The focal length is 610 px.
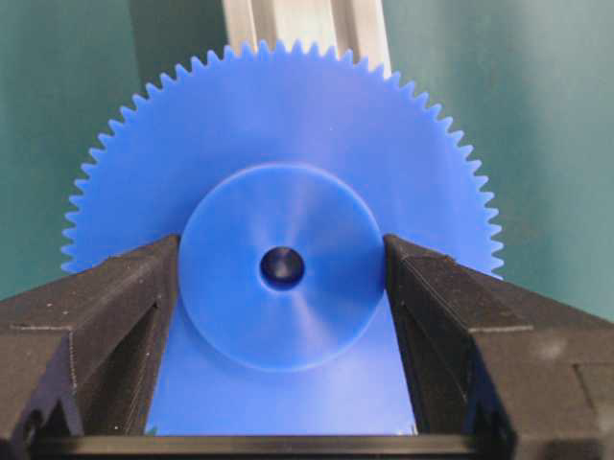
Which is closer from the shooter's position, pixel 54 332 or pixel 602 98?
pixel 54 332

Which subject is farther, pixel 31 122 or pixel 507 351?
pixel 31 122

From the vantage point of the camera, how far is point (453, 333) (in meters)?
0.103

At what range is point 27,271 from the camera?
0.263 meters

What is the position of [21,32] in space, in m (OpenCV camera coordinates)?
(-0.119, -0.084, 0.262)

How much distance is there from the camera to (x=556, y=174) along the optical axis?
0.758 ft

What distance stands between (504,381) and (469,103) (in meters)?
0.164

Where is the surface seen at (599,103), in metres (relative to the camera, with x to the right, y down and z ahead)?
(0.114, -0.046, 0.228)

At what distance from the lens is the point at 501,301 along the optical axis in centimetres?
10.9

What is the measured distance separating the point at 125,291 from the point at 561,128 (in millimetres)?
178

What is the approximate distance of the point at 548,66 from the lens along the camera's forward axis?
229 mm

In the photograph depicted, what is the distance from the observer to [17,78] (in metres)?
0.264

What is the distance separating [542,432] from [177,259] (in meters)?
0.099

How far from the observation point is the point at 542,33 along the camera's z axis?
0.752ft

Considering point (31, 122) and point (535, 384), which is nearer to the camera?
point (535, 384)

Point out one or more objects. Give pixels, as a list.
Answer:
- large gear [289,192]

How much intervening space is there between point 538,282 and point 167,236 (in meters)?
0.148

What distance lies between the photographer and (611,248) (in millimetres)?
228
